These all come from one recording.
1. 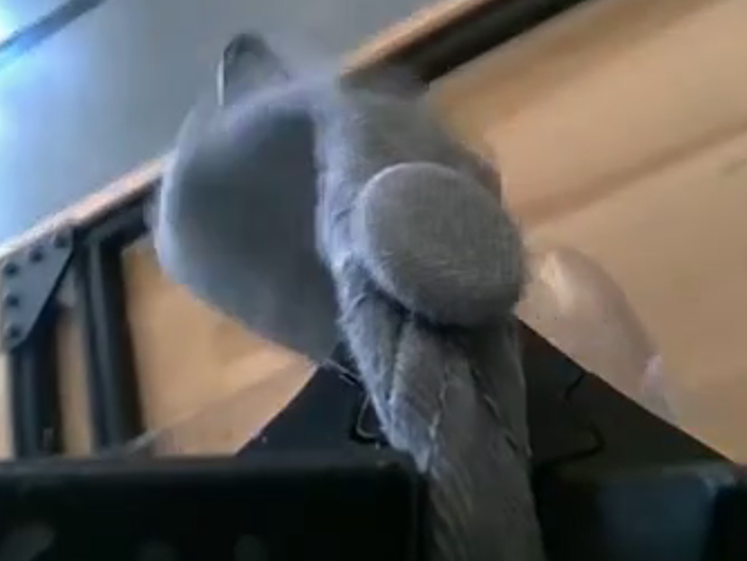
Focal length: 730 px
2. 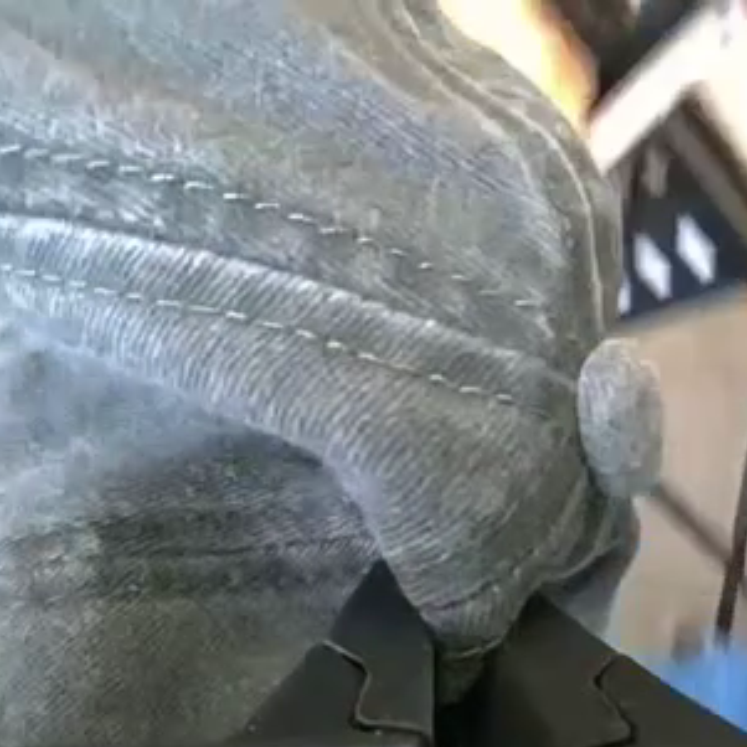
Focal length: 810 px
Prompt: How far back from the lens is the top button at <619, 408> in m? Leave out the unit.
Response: 0.094

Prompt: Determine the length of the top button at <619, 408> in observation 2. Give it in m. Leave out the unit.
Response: 0.020

